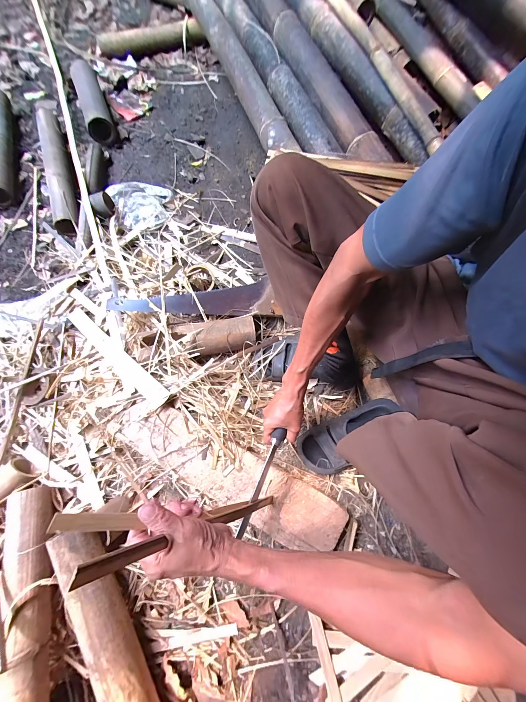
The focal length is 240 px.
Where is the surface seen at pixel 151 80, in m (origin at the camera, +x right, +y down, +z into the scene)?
(-0.447, -1.080, 0.969)

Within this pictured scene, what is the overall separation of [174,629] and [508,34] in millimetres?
1707

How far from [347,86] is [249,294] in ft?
2.400

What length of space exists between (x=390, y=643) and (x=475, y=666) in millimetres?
63

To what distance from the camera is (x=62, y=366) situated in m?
0.609

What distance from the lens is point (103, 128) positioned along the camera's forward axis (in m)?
0.811

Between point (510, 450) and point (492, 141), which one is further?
point (492, 141)

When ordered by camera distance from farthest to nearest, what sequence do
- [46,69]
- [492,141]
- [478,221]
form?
[46,69], [478,221], [492,141]

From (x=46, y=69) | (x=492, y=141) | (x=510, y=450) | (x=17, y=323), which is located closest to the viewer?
(x=510, y=450)

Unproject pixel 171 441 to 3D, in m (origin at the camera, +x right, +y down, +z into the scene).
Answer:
(-0.206, 0.205, 0.551)

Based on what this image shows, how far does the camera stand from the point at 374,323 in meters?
0.467

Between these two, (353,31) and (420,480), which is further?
(353,31)

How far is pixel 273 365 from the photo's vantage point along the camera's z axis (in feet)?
2.024

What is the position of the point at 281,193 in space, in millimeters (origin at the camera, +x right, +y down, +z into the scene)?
(26, -227, 350)

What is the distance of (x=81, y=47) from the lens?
3.316 ft

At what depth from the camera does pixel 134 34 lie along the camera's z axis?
96.2cm

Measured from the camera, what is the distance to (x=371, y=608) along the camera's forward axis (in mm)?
242

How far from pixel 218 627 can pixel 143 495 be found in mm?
306

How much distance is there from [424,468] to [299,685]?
644 mm

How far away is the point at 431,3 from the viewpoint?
76.5 cm

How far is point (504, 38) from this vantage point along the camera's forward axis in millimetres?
689

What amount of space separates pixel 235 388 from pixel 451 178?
1.694 ft

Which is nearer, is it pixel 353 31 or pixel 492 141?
pixel 492 141
